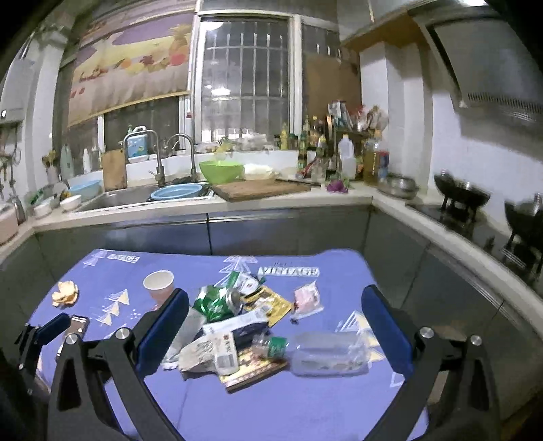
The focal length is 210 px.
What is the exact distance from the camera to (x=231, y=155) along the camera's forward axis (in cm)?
120.5

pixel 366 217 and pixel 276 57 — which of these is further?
pixel 276 57

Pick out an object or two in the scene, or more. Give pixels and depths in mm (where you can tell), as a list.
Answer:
- phone [76,326]
- pink packet [307,299]: 442 mm
- yellow sachet [268,305]: 461 mm
- clear plastic bottle [326,353]

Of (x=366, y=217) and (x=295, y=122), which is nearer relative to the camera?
(x=366, y=217)

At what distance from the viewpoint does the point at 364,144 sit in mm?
1073

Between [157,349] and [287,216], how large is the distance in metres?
0.818

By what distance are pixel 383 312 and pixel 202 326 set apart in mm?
354

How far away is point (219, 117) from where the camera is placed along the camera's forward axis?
1265mm

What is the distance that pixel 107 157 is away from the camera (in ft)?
3.213

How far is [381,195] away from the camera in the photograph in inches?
35.99

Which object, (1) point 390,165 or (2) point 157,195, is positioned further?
(1) point 390,165

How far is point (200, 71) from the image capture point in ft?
3.366

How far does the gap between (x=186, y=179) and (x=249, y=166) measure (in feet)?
1.211

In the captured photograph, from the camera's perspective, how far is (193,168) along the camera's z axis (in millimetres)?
1071

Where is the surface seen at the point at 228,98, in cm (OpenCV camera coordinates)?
(-32.0, -95.3, 123.2)

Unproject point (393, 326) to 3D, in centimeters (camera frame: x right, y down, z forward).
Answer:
(5.1, 4.0, 7.2)

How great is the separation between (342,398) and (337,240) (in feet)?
2.574

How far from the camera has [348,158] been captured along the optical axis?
1112mm
